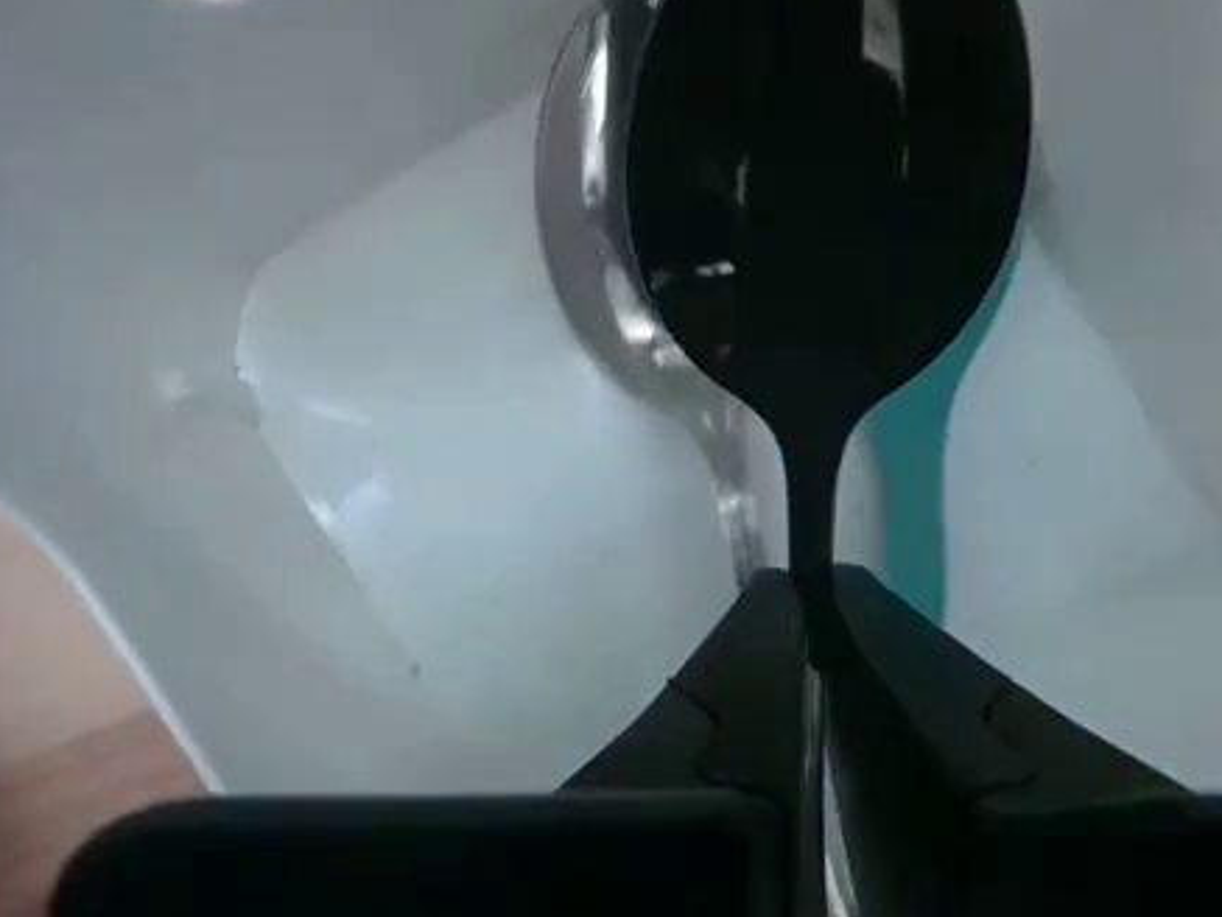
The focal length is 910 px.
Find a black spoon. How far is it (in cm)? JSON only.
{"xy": [831, 110], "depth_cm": 9.2}
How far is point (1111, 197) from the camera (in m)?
0.156
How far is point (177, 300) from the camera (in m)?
0.132
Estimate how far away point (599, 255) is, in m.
0.133
